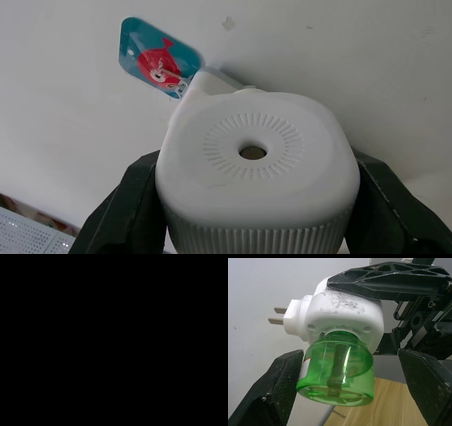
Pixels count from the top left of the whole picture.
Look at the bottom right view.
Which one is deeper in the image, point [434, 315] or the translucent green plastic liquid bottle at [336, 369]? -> point [434, 315]
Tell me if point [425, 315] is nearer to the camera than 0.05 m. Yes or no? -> no
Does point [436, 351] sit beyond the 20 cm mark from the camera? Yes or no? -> no
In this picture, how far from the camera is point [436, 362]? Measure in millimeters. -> approx. 69 mm
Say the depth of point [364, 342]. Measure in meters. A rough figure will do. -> approx. 0.09 m
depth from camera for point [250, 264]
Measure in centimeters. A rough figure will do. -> approx. 18 cm
